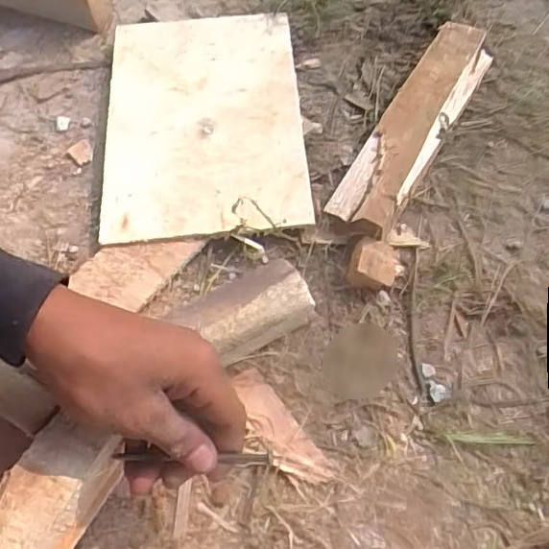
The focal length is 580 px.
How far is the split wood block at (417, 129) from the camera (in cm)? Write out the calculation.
Edges: (476, 27), (351, 230)
True size ~ 21.8 cm
Size in pixels = sqrt((476 - 351)**2 + (230 - 27)**2) = 238 px
Depth = focal length * true size / size in pixels = 580 * 21.8 / 238 = 53.1 cm
